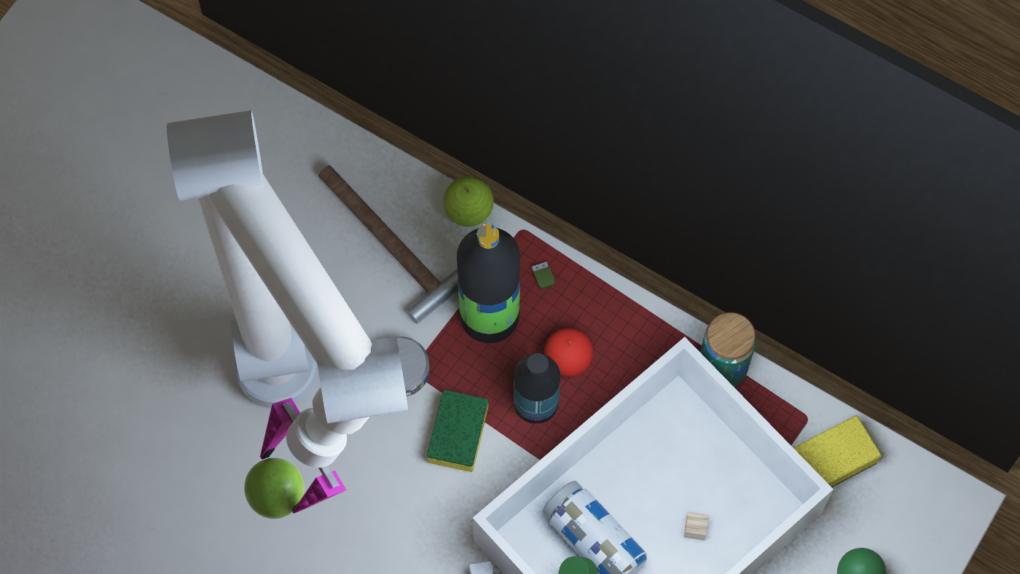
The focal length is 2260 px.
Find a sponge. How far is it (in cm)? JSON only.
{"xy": [840, 451], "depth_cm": 322.9}
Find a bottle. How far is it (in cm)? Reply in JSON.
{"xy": [536, 388], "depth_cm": 316.5}
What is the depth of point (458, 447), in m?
3.238
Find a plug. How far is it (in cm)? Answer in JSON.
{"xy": [543, 275], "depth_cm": 335.9}
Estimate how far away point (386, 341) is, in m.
2.692
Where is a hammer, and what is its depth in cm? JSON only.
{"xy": [395, 248], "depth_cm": 336.0}
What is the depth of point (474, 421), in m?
3.252
